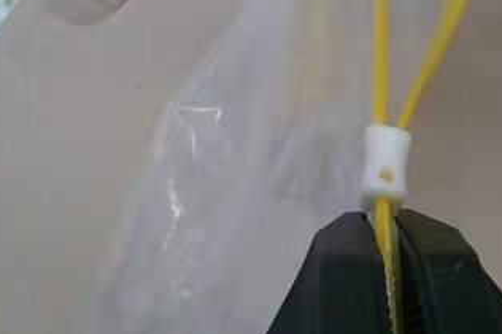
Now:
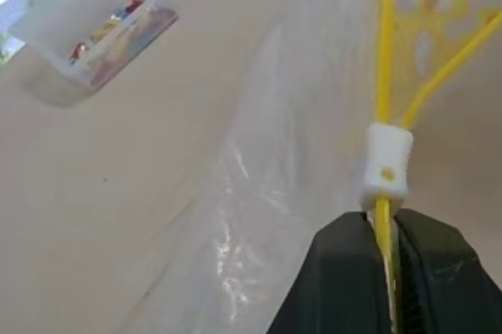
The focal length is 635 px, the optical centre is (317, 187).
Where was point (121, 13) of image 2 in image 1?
out of view
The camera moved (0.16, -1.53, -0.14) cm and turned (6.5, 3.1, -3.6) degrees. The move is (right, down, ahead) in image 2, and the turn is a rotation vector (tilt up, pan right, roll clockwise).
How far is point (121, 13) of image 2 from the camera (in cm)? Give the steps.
Same point in image 1: out of view, so can't triangulate
Depth ≈ 43.2 cm
